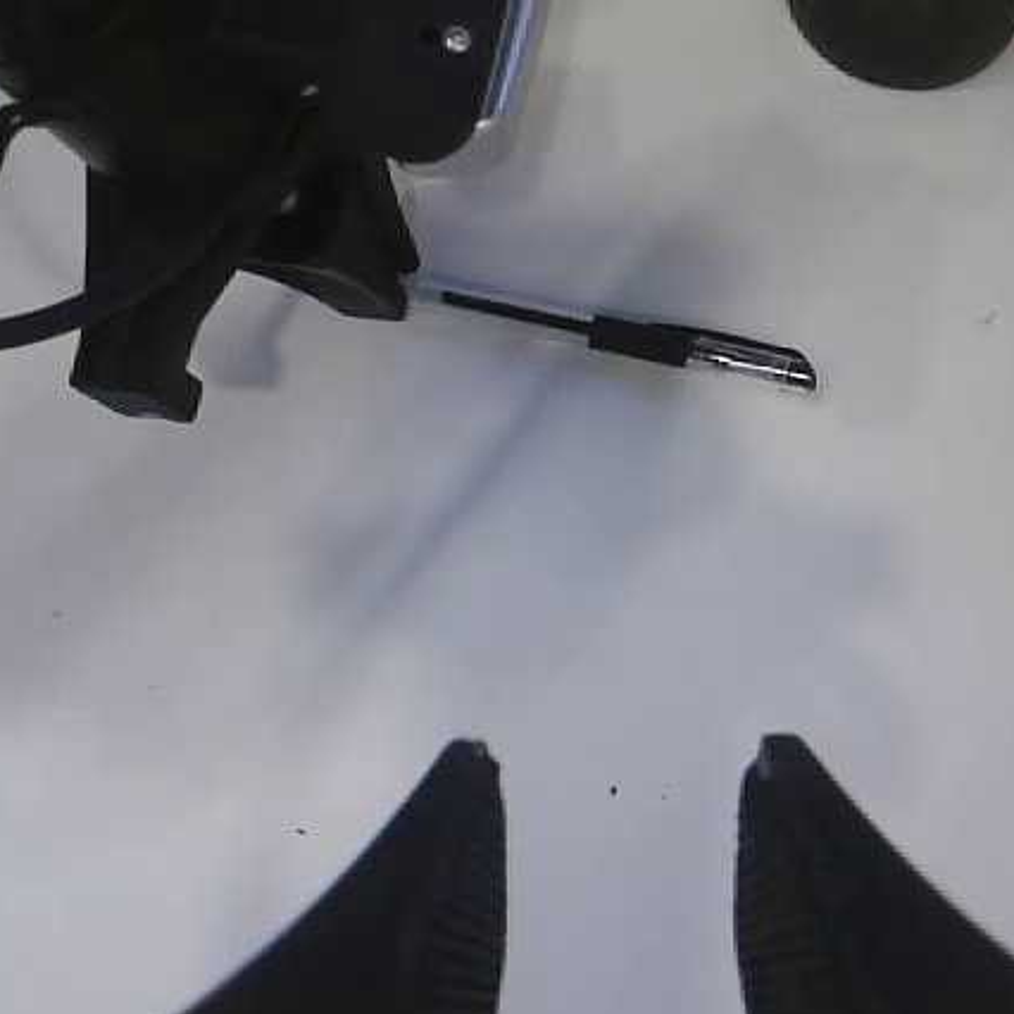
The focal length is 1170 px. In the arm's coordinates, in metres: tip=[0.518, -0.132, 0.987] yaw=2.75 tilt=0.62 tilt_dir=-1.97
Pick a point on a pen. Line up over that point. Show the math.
Pen: pixel (627, 339)
Spot straight below the gripper: (599, 762)
Offset right in the image ≈ 0.008 m
Offset up in the image ≈ 0.124 m
Image right, in the arm's axes = (cos(yaw), sin(yaw)) = (cos(2.75), sin(2.75)) = (-0.924, 0.382)
Image up, in the arm's axes = (-sin(yaw), cos(yaw)) = (-0.382, -0.924)
Move = offset right · image right + offset up · image up = 0.008 · (-0.924, 0.382) + 0.124 · (-0.382, -0.924) = (-0.055, -0.112) m
Goal = tip + move = (0.518, -0.132) + (-0.055, -0.112) = (0.463, -0.244) m
Distance to move = √((-0.055)² + (-0.112)²) = 0.125 m
Lined up to begin with (within 0.02 m)? 0.125 ≥ 0.02, so no
